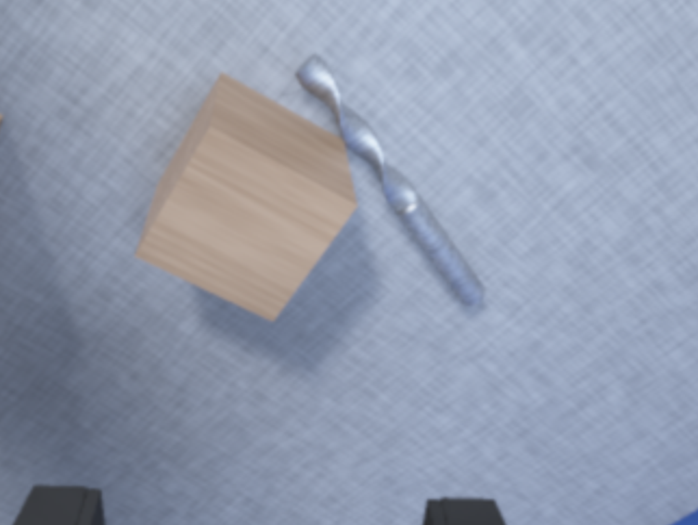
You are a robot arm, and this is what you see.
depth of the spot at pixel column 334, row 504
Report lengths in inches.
That's 14 inches.
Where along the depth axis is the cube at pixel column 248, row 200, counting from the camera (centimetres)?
Maybe 20 centimetres.
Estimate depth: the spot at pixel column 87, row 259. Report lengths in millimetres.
I'd estimate 265 millimetres.
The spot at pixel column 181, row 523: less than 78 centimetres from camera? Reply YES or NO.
YES
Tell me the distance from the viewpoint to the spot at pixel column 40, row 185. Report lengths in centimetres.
Around 25 centimetres.
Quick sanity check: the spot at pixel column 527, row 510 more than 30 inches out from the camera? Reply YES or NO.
NO
